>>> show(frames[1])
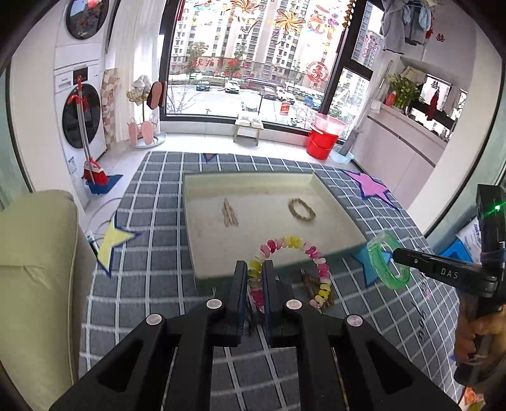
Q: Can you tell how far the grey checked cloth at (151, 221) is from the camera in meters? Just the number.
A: 0.28
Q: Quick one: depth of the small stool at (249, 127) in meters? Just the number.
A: 1.76
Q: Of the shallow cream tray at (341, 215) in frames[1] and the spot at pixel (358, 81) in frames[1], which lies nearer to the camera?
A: shallow cream tray at (341, 215) in frames[1]
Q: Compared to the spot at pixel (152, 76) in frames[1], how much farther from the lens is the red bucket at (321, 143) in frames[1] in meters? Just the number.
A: 0.57
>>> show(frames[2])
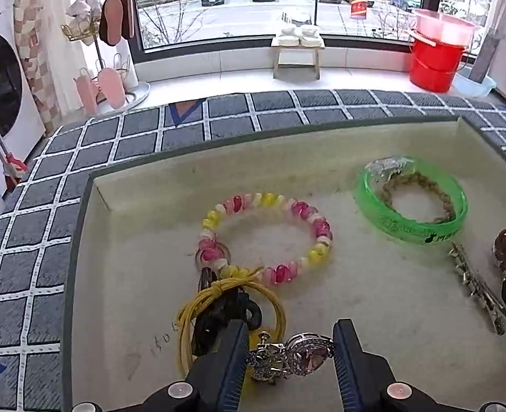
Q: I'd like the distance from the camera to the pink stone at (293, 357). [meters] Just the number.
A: 0.11
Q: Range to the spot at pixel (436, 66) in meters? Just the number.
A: 1.48
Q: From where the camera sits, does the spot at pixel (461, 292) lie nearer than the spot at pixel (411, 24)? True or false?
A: true
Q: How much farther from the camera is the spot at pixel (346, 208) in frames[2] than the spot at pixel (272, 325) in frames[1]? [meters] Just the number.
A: 0.13
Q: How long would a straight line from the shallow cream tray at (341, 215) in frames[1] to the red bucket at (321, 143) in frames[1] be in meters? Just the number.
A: 1.74
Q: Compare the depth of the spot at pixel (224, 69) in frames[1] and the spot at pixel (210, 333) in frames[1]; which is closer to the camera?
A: spot at pixel (210, 333) in frames[1]
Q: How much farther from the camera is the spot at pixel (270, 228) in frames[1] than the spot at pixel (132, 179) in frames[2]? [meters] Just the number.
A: 0.12
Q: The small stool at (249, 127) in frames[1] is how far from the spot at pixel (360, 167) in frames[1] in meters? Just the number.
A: 1.32
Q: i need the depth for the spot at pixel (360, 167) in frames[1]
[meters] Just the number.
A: 1.97
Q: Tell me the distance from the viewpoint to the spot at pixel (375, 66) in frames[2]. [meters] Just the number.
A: 1.77
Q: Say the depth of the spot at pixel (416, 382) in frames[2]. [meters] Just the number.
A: 0.12
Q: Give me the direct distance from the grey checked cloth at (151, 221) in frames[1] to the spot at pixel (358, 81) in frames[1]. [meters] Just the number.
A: 2.45
